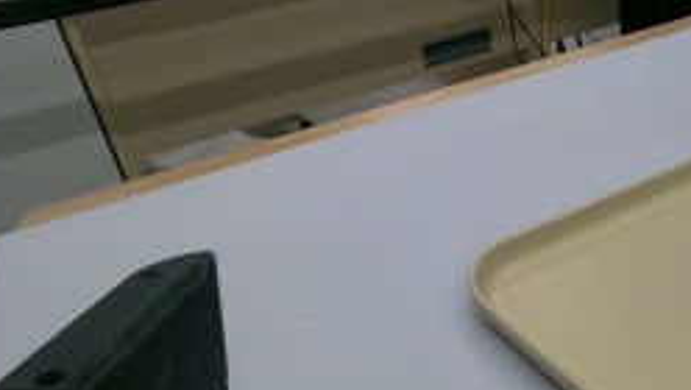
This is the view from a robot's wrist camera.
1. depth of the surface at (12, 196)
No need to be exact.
I'd estimate 1.34 m.
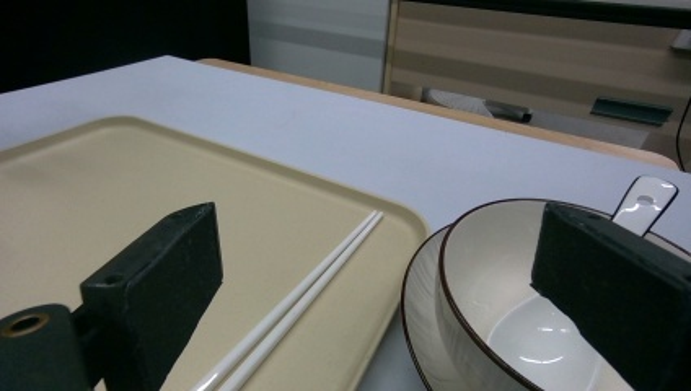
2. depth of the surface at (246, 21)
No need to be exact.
I'd estimate 1.56 m.
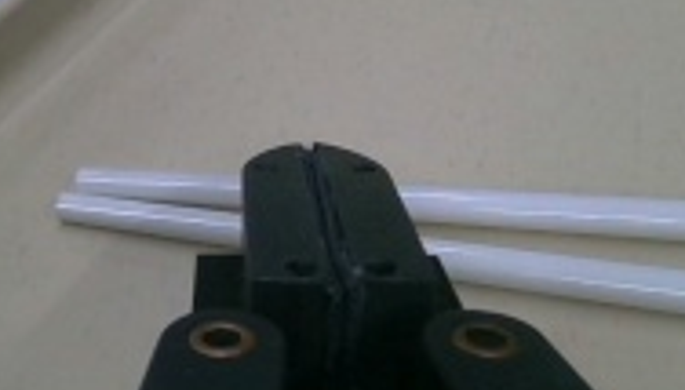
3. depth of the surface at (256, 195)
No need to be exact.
I'd estimate 0.09 m.
